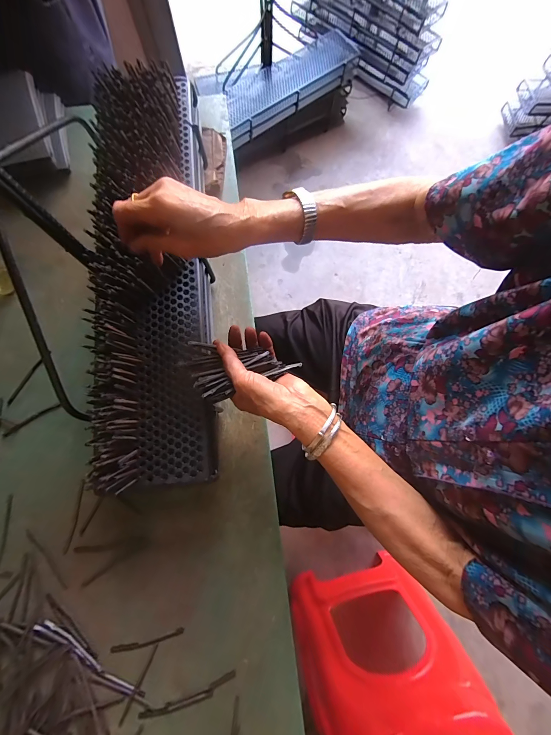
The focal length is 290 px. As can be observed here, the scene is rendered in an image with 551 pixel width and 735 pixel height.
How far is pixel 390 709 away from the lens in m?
0.539

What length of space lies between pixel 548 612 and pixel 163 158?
0.602 m

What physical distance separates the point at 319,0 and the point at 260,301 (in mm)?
1418

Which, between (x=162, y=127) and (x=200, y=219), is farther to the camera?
(x=162, y=127)

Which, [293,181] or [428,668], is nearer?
[428,668]

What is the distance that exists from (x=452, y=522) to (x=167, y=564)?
37.2 centimetres

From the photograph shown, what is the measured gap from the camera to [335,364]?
20.36 inches

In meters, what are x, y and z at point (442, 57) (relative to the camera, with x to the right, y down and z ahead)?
(0.726, -1.350, 1.245)

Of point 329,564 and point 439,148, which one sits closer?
point 329,564

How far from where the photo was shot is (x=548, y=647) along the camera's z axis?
19.8 cm

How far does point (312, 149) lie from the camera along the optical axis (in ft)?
4.447

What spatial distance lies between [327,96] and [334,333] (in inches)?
51.16

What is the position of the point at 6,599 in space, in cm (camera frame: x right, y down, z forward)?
(-35.9, 30.8, 38.1)

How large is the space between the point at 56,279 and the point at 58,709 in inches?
23.56

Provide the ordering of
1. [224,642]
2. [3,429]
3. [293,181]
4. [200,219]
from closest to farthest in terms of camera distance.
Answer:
[200,219]
[224,642]
[3,429]
[293,181]

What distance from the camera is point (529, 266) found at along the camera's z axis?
0.243m

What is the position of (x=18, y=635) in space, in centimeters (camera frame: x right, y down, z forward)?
(-33.5, 34.9, 37.3)

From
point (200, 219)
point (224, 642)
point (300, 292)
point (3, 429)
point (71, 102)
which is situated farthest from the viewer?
point (300, 292)

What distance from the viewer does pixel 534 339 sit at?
201 millimetres

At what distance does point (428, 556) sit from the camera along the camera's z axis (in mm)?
279

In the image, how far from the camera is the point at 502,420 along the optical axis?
0.222m

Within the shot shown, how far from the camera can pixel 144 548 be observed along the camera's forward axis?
40.5cm

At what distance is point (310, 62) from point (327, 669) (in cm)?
199.5
